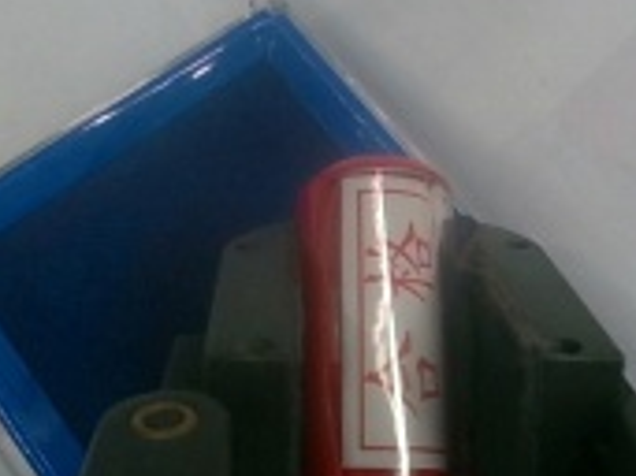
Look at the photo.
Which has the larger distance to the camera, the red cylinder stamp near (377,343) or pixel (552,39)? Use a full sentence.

Of the red cylinder stamp near (377,343) and pixel (552,39), the more distant from the viewpoint is pixel (552,39).

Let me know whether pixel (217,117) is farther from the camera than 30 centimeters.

no

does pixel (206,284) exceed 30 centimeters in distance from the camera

no

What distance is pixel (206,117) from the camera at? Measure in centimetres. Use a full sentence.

Along the camera's viewing axis, pixel (206,117) is 14.7 centimeters out.

